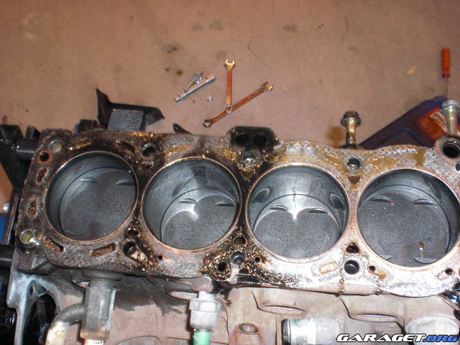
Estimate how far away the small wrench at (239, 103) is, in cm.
103.0
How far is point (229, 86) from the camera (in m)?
1.042
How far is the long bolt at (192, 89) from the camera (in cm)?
108.8
